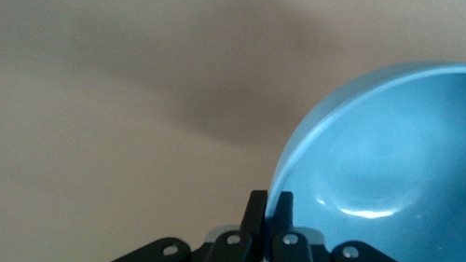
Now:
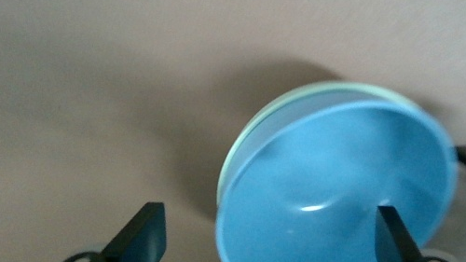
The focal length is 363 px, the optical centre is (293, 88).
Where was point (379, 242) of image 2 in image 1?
on the gripper
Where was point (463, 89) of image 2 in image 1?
out of view
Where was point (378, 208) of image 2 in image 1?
on the gripper
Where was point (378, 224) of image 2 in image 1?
on the gripper
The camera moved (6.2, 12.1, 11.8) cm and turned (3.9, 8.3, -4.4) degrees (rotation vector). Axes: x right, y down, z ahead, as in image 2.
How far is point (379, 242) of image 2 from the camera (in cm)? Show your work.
In image 1: it moves with the camera, so can't triangulate
Estimated depth ≈ 14.3 cm
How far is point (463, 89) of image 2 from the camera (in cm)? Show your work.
In image 1: out of view, so can't triangulate
Estimated depth ≈ 25.6 cm
